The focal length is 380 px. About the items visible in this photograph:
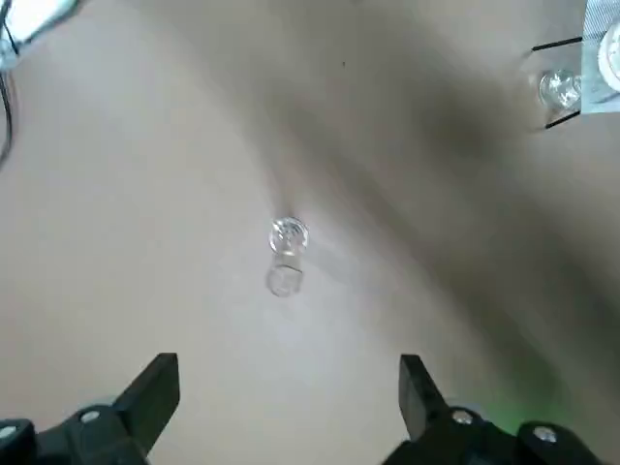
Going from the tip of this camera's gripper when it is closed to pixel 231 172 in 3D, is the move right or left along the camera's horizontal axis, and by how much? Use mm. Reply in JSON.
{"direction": "left", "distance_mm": 110}

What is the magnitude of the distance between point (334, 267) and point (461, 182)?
0.234 metres

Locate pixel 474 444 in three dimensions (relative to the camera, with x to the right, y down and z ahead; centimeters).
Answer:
(3.8, 4.8, 8.6)

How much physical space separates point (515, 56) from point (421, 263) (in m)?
0.333

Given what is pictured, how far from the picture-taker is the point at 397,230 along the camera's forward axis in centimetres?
57.9

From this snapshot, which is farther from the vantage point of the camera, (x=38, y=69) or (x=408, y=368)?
(x=38, y=69)

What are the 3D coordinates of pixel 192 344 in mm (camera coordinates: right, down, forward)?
(-189, 168, 592)

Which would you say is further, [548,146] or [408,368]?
[548,146]

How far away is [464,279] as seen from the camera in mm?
597

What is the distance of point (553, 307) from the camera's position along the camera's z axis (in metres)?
0.613

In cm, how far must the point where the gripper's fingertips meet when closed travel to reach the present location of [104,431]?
7.8

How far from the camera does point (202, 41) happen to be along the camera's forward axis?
52.2 centimetres

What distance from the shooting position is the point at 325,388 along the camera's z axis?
2.023 feet

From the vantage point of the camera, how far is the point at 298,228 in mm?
570

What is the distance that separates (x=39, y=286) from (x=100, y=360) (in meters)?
0.147

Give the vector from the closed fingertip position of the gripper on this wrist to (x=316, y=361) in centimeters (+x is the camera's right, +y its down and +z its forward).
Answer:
(1.6, 15.0, 45.2)

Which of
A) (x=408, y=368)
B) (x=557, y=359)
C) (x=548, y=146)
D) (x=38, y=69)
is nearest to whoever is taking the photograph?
(x=408, y=368)

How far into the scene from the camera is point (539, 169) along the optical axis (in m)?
0.574

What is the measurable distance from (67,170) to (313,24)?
16.13 inches

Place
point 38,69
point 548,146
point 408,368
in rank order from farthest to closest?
point 548,146 → point 38,69 → point 408,368

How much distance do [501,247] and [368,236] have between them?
0.214 m

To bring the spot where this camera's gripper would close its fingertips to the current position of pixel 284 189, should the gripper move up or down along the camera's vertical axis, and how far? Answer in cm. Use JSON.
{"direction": "up", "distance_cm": 12.3}

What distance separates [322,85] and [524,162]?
32.9 centimetres

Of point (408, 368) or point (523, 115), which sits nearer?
point (408, 368)

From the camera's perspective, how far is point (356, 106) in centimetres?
54.6

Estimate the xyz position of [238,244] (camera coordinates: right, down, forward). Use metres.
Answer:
(-0.110, 0.010, 0.570)

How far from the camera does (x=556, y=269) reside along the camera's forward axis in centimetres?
60.2
